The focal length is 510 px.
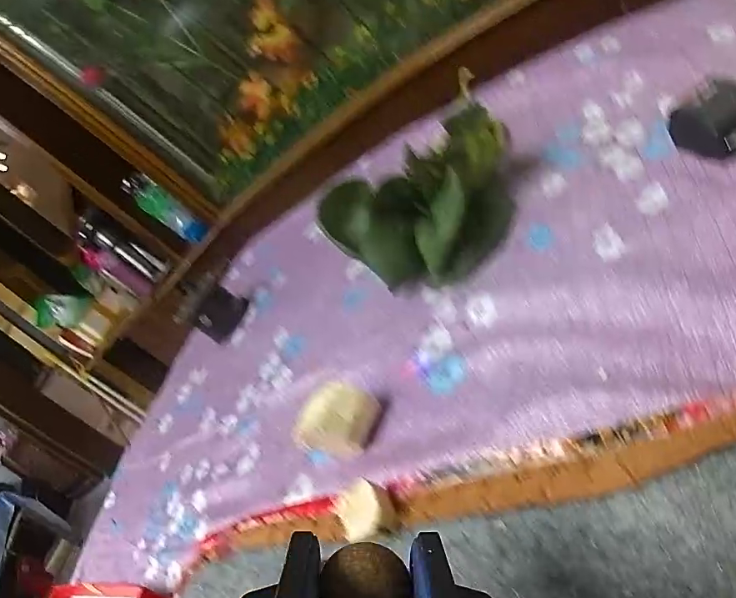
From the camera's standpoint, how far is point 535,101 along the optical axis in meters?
0.421

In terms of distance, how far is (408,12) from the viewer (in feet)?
3.648

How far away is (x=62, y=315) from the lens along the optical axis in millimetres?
1852

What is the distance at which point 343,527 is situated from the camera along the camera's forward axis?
21.7 cm

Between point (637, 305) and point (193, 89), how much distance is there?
1.422 meters

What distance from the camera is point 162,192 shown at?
148.2 centimetres

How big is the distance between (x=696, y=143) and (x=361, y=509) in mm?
254

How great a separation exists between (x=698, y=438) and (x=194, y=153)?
1585 mm

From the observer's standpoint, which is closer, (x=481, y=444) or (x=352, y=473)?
(x=481, y=444)

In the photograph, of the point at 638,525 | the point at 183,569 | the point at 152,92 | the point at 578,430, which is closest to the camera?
the point at 638,525

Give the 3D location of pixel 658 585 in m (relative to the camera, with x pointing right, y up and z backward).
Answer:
(0.085, -0.076, -0.113)

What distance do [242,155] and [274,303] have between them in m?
1.041

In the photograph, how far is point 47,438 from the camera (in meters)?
3.174

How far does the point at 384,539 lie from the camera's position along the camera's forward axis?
0.194m

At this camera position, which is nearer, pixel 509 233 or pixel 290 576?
pixel 290 576

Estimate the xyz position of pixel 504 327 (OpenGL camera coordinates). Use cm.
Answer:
(6.8, -1.2, -24.9)

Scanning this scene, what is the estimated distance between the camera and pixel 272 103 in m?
1.300

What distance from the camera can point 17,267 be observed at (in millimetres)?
1903

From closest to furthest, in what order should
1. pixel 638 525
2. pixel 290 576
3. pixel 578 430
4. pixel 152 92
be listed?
pixel 290 576
pixel 638 525
pixel 578 430
pixel 152 92

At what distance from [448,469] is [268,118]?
130.7 cm

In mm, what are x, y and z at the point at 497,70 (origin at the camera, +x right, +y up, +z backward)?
(288, 535, -1072)

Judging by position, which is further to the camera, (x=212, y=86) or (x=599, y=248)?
(x=212, y=86)

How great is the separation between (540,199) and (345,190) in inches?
5.16
